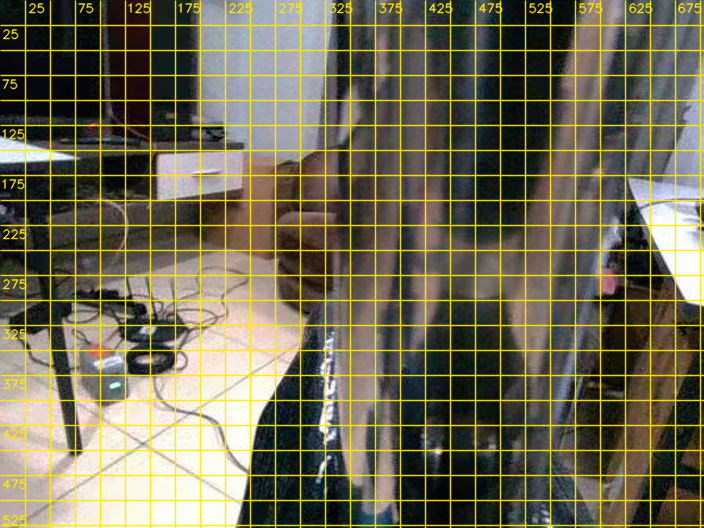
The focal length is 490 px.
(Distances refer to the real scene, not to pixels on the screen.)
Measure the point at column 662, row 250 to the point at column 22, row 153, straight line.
43.4 in
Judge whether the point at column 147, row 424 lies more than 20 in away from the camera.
yes
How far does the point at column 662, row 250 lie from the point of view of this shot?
30.4 in
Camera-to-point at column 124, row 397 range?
52.6 in
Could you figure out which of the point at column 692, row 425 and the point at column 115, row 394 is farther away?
the point at column 115, row 394
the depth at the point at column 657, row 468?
26.4 in
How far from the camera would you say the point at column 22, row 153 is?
34.5 in
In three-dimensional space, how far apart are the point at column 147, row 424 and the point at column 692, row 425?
45.8 in
